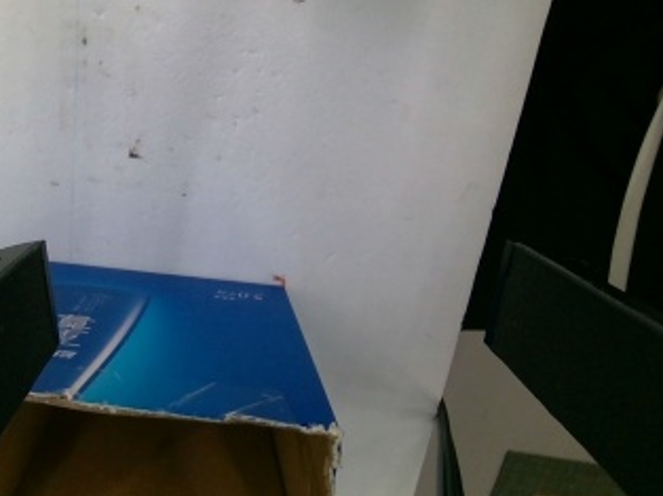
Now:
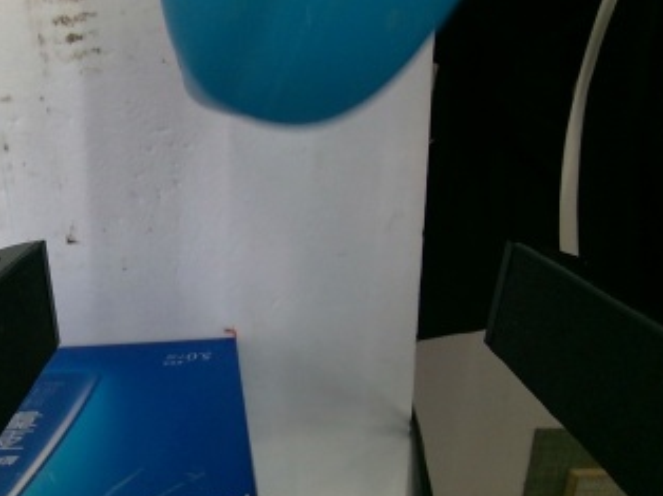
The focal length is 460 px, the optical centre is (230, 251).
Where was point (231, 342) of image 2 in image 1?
[280, 290]
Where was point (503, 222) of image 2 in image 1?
[557, 222]
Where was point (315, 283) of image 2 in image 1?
[375, 244]
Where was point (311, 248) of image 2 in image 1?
[379, 205]
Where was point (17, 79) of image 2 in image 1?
out of view
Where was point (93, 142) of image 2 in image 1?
[179, 52]
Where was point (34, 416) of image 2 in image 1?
[86, 321]
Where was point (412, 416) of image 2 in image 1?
[441, 401]
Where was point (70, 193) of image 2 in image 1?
[143, 103]
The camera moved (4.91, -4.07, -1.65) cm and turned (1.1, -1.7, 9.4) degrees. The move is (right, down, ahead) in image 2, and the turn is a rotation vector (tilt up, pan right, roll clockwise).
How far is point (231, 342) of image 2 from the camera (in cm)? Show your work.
Match in image 1: (280, 290)
Lens distortion: small
Without the rotation = (280, 290) rotated by (-1.1, 1.7, -9.4) degrees = (300, 289)
Parallax in x = 300 - 231 = 69 px
Pixels from centre = 300 - 230 = 70 px
Depth = (focal length · move right - pixels from centre · move ahead) / parallax = (460 · 4.91 - 70 · (-1.65)) / 69 = (2258.6 - (-115.5)) / 69 = 2374.1 / 69 = 34.4 cm
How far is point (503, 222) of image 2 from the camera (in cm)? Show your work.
Match in image 1: (557, 222)
Lens distortion: small
Without the rotation = (557, 222) rotated by (-1.1, 1.7, -9.4) degrees = (569, 175)
Parallax in x = 569 - 503 = 66 px
Pixels from centre = 569 - 230 = 339 px
Depth = (focal length · move right - pixels from centre · move ahead) / parallax = (460 · 4.91 - 339 · (-1.65)) / 66 = (2258.6 - (-559.35)) / 66 = 2817.95 / 66 = 42.7 cm
